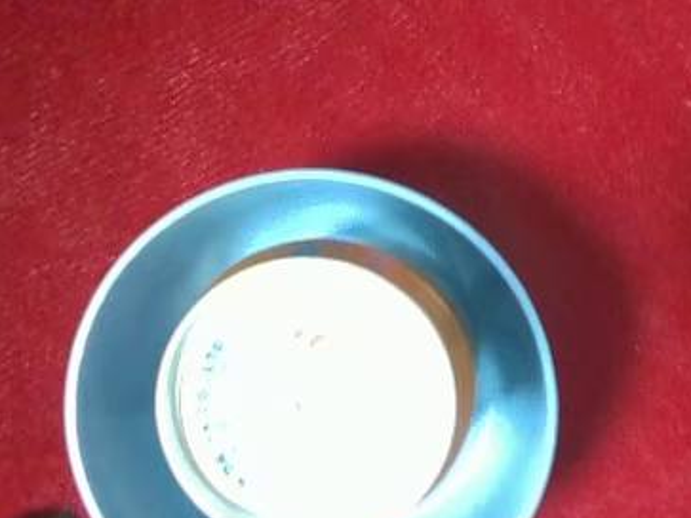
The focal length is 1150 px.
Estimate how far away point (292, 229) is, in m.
0.315
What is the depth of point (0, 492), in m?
0.330
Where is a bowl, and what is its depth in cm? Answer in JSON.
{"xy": [503, 423], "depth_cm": 30.3}
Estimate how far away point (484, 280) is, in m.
0.292
